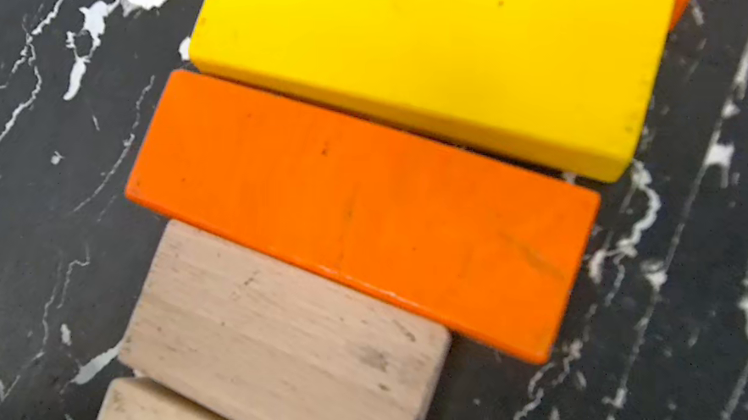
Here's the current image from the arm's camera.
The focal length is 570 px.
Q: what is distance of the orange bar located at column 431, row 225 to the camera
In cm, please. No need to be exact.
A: 10 cm.
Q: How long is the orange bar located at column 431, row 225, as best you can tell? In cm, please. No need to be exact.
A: 9 cm.
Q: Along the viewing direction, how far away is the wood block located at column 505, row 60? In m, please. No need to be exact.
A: 0.10 m.
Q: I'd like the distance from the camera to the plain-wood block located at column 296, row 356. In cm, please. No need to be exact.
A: 10 cm.
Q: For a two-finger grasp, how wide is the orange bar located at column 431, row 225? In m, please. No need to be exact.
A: 0.03 m.
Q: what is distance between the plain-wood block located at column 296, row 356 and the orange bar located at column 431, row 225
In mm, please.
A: 31 mm.
